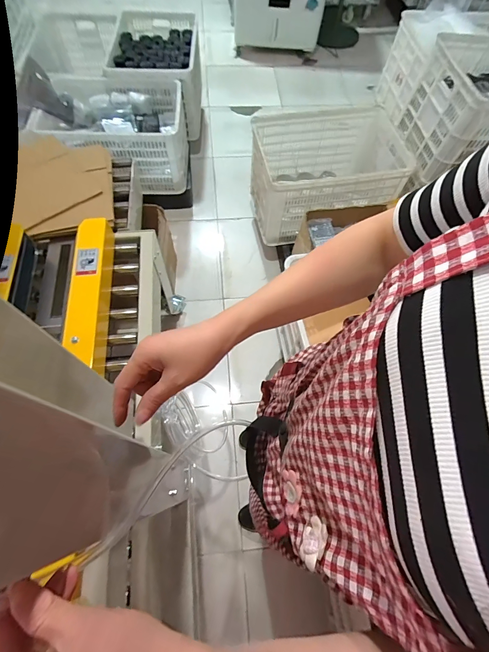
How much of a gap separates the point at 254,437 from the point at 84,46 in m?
2.494

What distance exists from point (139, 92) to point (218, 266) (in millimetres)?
922

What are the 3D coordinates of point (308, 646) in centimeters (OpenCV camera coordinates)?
(4.3, 21.3, 21.4)

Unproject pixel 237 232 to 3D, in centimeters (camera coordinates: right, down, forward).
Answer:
(-3.6, -49.9, 171.9)

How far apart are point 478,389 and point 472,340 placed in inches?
0.87

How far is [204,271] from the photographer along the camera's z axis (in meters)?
1.580

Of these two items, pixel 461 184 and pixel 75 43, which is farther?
pixel 75 43

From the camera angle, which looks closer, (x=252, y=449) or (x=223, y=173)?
(x=252, y=449)

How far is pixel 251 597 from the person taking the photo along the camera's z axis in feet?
3.577

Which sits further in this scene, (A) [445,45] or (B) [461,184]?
(A) [445,45]

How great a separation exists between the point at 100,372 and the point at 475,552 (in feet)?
2.670

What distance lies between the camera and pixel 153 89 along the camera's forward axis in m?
1.569

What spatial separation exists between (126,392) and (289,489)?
18.1 cm

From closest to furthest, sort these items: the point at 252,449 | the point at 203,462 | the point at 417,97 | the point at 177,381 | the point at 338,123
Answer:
1. the point at 177,381
2. the point at 252,449
3. the point at 203,462
4. the point at 417,97
5. the point at 338,123

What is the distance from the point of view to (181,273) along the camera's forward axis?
153.1cm

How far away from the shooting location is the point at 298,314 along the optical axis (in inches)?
13.55

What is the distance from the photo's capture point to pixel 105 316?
33.96 inches

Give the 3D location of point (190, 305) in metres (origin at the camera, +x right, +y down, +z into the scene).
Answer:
(-0.252, -0.094, 1.483)

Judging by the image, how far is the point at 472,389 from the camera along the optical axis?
14.3 cm

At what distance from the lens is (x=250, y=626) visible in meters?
1.021

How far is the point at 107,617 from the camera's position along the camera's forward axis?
0.619ft

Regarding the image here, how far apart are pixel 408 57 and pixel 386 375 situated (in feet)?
6.752

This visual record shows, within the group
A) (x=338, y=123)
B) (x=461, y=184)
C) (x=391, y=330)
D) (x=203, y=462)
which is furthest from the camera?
(x=338, y=123)
